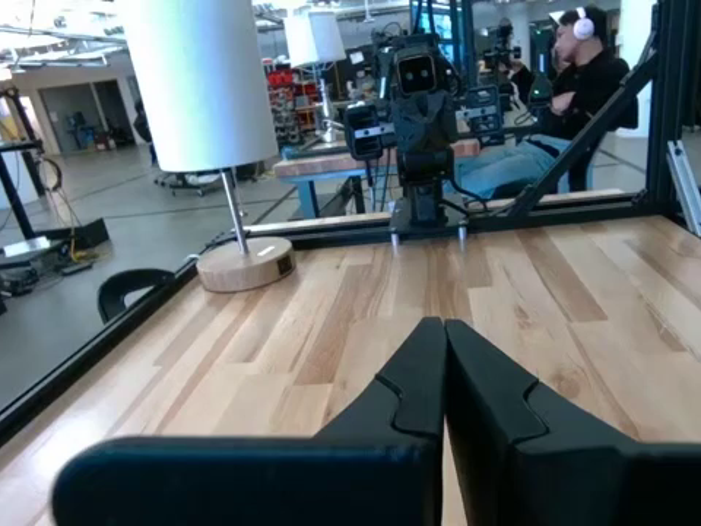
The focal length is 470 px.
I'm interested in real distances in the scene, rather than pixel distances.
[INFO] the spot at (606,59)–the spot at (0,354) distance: 3.52 m
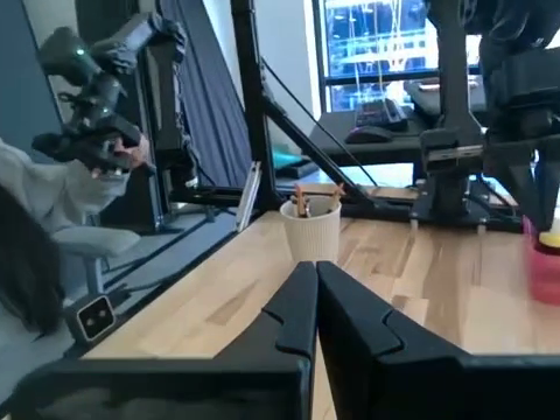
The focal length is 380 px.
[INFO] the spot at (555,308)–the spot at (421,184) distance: 0.41 m
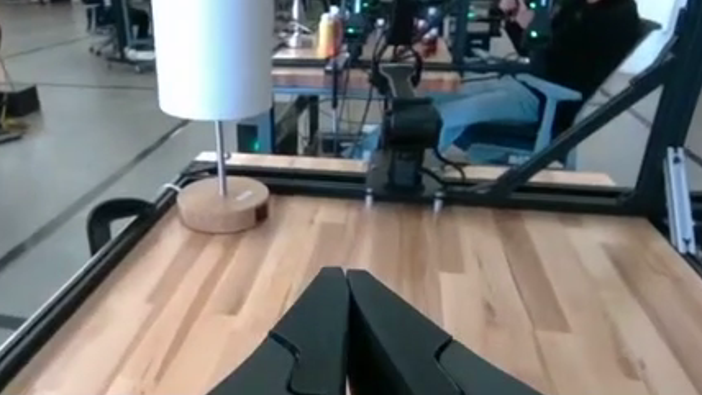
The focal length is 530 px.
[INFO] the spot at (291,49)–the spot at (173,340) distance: 1.83 m
